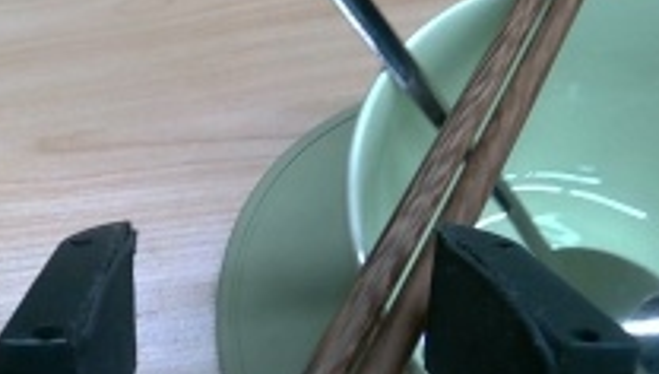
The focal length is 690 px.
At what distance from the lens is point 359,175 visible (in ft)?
0.400

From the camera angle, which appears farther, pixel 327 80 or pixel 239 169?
pixel 327 80

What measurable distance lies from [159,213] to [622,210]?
0.127 metres

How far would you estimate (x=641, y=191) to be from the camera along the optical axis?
0.634ft

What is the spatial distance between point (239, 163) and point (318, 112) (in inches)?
1.28

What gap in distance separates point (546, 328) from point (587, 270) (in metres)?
0.099

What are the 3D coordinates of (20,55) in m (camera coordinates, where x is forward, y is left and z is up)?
(0.228, 0.107, 0.046)

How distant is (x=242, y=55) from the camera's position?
23.7 centimetres

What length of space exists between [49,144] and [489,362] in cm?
17.0

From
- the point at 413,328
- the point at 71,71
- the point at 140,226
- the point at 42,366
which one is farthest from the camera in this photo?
the point at 71,71

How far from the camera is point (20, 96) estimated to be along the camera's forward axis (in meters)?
0.219

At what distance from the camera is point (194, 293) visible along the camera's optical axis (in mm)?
189

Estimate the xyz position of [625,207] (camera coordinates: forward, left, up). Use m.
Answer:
(0.195, -0.076, -0.006)

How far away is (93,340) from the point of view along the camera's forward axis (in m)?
0.074

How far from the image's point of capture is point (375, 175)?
5.70 inches

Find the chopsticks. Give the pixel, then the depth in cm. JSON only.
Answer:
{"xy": [432, 191], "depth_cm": 11.6}

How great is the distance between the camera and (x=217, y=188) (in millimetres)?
208
